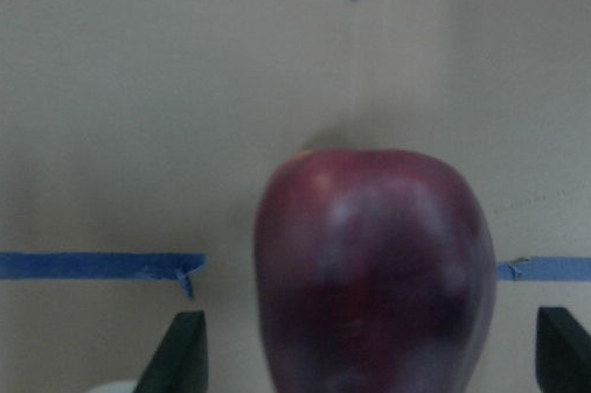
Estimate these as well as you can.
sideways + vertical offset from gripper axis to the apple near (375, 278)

right 0.4 centimeters, then up 0.7 centimeters

